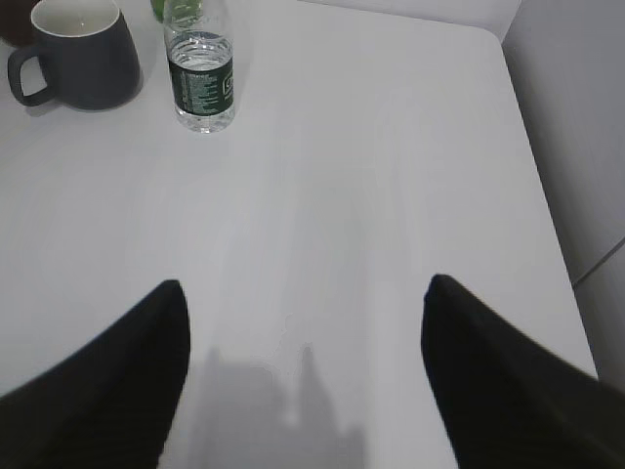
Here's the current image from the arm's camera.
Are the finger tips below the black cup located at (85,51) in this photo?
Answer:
yes
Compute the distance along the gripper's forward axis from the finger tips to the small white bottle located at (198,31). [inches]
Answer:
13.0 inches
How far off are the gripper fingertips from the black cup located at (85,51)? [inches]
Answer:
15.5 inches
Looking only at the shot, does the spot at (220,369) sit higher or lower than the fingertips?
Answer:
lower
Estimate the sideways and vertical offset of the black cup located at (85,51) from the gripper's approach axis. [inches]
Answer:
left 7.4 inches / up 1.2 inches
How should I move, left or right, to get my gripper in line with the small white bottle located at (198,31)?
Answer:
left
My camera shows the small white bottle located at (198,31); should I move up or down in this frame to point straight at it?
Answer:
up
